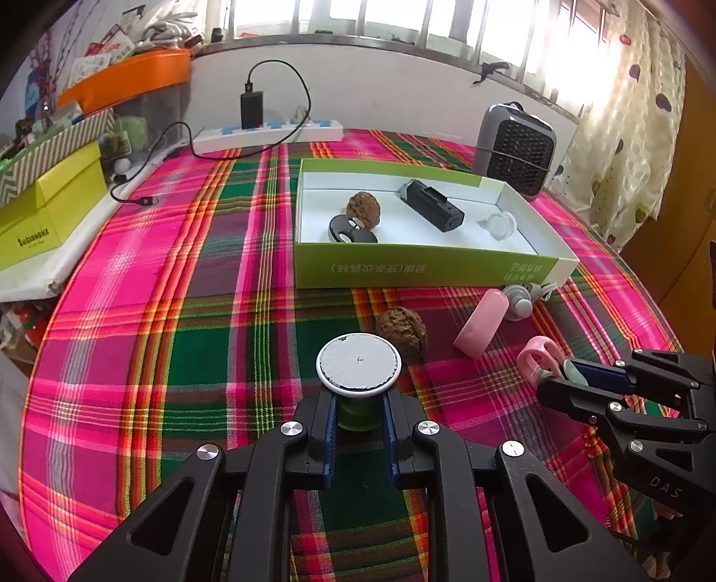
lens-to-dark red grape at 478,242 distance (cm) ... no dark red grape in this image
